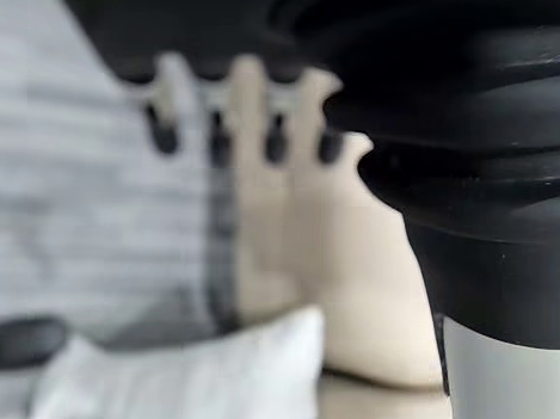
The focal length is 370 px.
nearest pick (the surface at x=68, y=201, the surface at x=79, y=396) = The surface at x=79, y=396
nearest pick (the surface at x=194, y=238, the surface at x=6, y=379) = The surface at x=6, y=379
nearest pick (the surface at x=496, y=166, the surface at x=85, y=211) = The surface at x=496, y=166
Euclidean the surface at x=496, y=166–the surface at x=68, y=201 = 63.4 centimeters
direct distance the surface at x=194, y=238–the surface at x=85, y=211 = 17.8 centimeters
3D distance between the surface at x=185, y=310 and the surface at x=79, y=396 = 22.3 centimeters
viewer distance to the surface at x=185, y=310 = 61.1 centimeters
